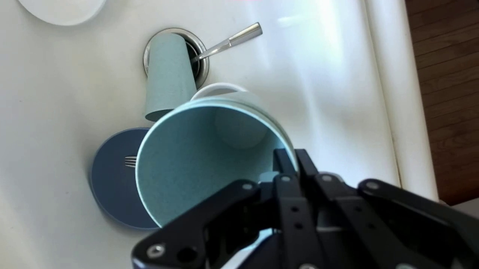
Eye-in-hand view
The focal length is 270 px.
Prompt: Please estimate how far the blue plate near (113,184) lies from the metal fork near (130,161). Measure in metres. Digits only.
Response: 0.049

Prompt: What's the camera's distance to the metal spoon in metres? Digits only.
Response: 0.450

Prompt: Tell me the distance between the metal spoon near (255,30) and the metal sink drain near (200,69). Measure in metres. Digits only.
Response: 0.112

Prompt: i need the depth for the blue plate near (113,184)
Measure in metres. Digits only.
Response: 0.473

